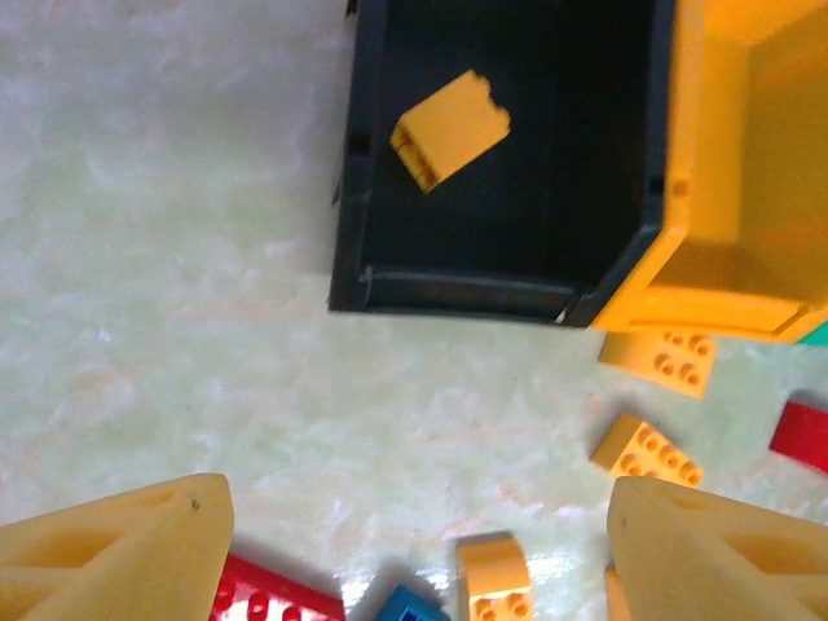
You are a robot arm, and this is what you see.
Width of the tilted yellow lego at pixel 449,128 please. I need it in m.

0.032 m

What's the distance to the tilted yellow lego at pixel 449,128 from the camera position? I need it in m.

0.215 m

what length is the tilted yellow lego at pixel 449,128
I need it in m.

0.048 m

